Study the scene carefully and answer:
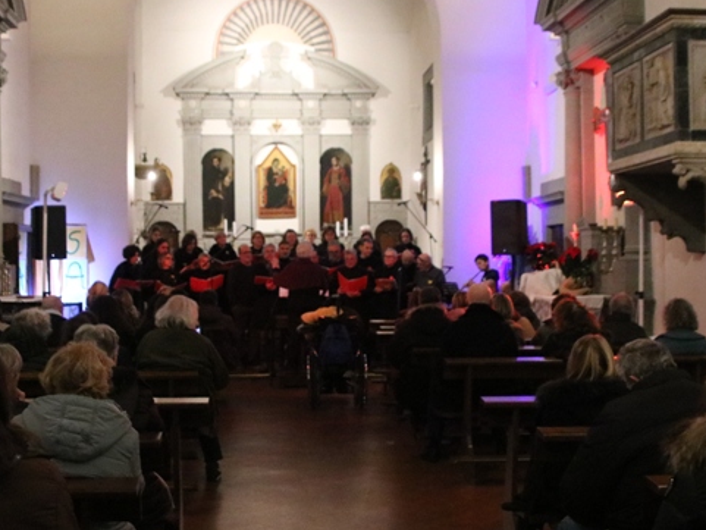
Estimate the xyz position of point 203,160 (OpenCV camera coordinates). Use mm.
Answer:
(-3260, -2270, 23173)

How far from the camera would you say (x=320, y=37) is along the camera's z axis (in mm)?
23587

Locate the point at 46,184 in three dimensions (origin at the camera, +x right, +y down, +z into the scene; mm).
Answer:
(-4627, -1218, 15964)

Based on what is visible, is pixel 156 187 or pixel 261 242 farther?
pixel 156 187

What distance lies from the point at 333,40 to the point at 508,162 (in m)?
8.12

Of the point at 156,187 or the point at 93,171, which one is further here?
the point at 156,187

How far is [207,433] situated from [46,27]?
1077 cm

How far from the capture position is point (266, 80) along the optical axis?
76.3ft

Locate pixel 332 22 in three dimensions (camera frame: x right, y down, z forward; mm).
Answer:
(-455, -5330, 23500)

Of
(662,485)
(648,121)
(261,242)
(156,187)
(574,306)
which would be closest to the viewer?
(662,485)

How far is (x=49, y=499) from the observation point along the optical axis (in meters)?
2.85

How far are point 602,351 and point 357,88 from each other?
19135 mm

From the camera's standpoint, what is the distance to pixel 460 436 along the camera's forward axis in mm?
8136

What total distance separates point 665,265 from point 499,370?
4331 mm

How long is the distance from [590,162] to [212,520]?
896 centimetres

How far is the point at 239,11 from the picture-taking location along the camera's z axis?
23405mm

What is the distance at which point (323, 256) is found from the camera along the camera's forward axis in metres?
15.9

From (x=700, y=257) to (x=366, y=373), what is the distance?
132 inches

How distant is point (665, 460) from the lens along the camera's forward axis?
11.8 feet

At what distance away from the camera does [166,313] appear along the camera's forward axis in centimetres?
725

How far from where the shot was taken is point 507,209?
15400mm

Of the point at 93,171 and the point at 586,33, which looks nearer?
the point at 586,33

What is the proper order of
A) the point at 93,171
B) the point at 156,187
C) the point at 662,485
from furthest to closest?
the point at 156,187, the point at 93,171, the point at 662,485
